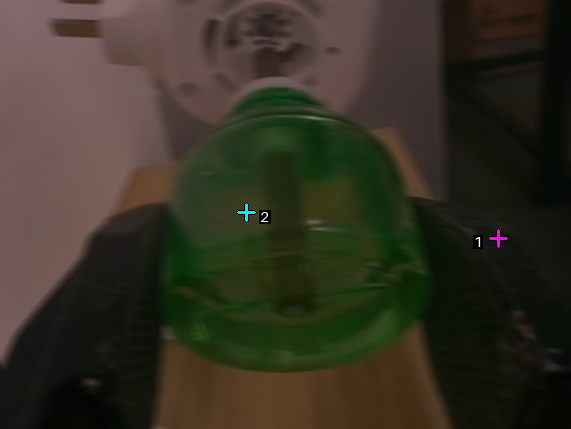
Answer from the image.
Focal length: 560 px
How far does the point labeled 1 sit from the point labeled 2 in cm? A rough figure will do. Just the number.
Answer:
3
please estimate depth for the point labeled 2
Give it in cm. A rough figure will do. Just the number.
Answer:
8
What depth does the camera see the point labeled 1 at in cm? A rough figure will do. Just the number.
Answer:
8
